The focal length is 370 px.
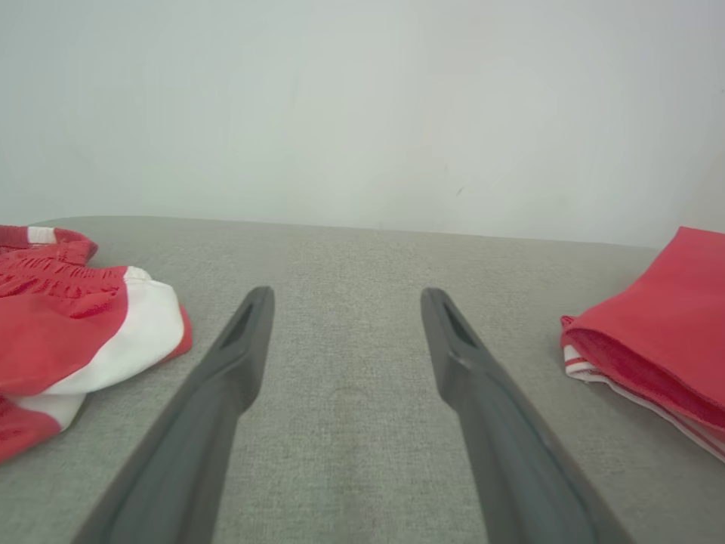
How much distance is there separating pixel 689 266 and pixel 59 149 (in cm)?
77.5

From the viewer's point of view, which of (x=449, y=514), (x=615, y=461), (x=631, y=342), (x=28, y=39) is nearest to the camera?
(x=449, y=514)

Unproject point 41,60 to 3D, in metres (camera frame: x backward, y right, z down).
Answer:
(-0.456, -0.435, -0.290)

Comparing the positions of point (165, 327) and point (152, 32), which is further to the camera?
point (152, 32)

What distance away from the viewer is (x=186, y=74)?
0.489m

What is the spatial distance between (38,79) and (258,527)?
2.098 ft

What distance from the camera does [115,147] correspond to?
51.9 centimetres

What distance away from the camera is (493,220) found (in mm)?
644

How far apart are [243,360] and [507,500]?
0.192 ft

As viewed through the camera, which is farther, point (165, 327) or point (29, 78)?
point (29, 78)

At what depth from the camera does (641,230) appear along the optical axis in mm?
689

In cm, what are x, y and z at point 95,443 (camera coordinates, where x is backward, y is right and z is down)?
(-16.5, -13.3, 8.5)

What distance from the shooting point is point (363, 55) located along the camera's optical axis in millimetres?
506

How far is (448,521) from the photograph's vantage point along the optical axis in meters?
0.159

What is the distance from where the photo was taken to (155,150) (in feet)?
1.735

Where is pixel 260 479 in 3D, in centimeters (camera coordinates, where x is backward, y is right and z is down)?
(-16.3, -4.8, 9.8)

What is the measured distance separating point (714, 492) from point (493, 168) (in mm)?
502

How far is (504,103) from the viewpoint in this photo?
55.7 cm

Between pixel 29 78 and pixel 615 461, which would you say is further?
pixel 29 78

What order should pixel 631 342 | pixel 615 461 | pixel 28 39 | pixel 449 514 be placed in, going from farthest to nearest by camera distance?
pixel 28 39
pixel 631 342
pixel 615 461
pixel 449 514

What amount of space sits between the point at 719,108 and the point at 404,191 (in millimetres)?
519

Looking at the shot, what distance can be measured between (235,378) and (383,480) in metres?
0.124

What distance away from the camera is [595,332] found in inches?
9.36
